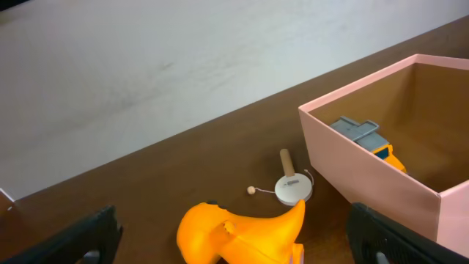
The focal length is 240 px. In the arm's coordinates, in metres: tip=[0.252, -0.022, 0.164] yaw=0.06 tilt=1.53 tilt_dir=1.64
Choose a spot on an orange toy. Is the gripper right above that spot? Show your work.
Orange toy: pixel (242, 227)
Going straight down, the gripper lands: below the picture
Error right in the picture ≈ -0.032 m
Error up in the picture ≈ 0.091 m
Picture right, in the arm's axes = (cos(yaw), sin(yaw)) = (cos(0.06), sin(0.06)) = (0.998, 0.060)
Picture up, in the arm's axes = (-sin(yaw), cos(yaw)) = (-0.060, 0.998)
Move = error right · picture right + error up · picture up = -0.032 · (0.998, 0.060) + 0.091 · (-0.060, 0.998) = (-0.037, 0.089) m
New position = tip + move = (0.252, -0.022) + (-0.037, 0.089) = (0.215, 0.067) m
Length of the move = √((-0.037)² + 0.089²) = 0.096 m
Lined up (within 0.02 m)? 0.096 ≥ 0.02, so no
